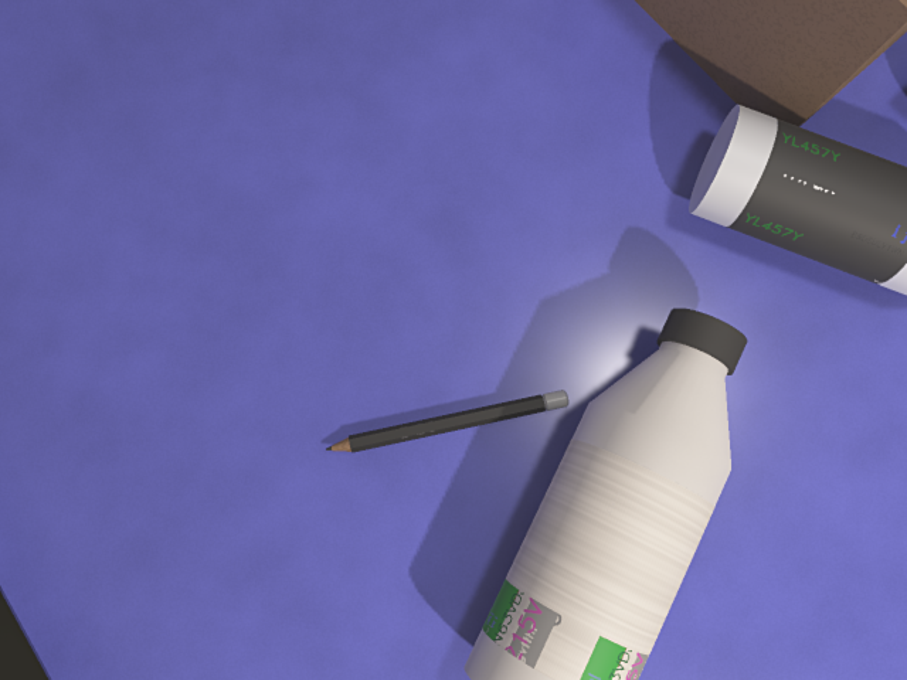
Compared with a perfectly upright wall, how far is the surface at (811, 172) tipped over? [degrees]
86°
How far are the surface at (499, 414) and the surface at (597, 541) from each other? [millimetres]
72 millimeters
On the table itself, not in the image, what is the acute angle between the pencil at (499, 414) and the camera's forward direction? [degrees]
77°
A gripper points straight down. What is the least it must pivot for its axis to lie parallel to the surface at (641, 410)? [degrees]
50°
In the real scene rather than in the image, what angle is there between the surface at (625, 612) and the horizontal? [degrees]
19°
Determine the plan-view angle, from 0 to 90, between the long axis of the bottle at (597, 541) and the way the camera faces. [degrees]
26°
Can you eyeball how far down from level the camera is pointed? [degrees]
82°
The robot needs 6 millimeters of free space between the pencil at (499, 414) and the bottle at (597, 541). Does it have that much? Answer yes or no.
yes
